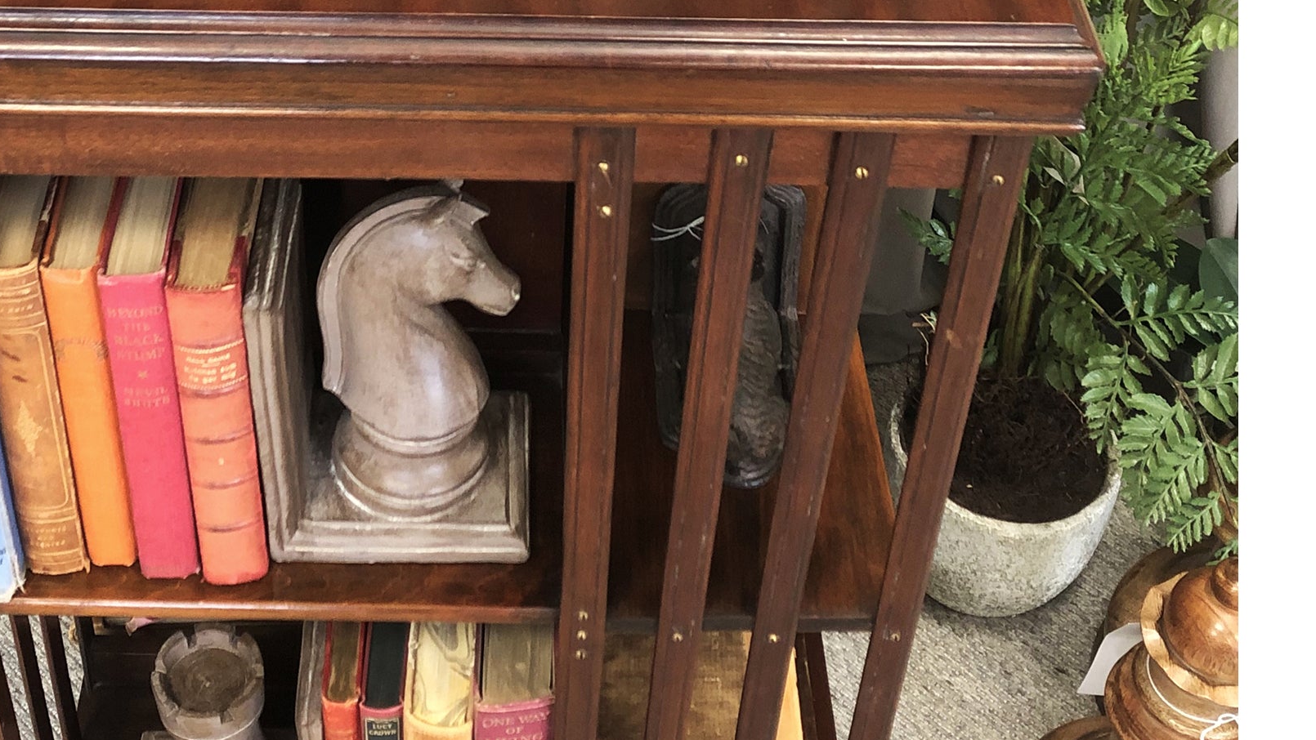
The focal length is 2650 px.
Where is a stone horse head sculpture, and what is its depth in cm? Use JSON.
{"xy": [409, 351], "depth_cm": 138.7}
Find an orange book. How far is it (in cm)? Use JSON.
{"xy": [218, 374], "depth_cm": 132.0}
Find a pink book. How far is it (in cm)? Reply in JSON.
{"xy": [147, 381], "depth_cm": 132.3}
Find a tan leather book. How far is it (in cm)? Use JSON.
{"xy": [27, 371], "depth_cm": 131.2}
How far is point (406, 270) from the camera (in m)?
1.36
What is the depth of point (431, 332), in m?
1.39
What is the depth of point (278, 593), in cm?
139.5
